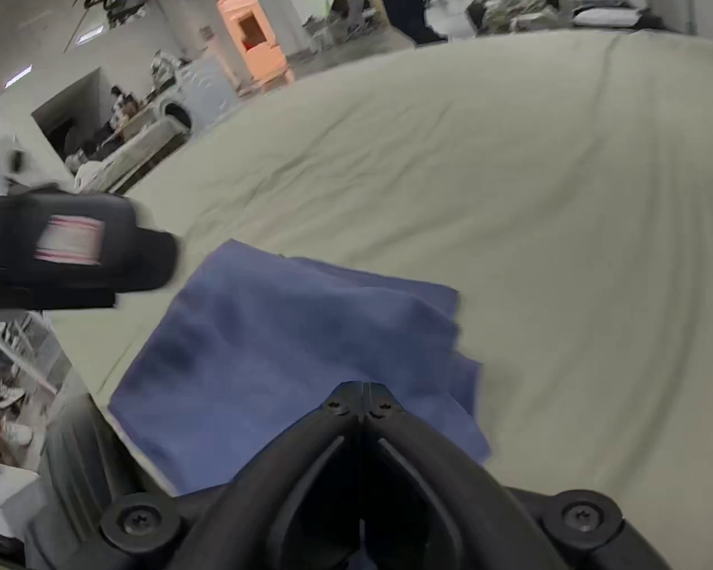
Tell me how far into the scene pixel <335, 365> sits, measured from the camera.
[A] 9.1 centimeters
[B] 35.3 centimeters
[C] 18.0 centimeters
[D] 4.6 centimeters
C
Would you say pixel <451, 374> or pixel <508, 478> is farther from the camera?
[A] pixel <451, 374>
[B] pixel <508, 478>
A
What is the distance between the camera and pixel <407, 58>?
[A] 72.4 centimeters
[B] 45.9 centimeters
A
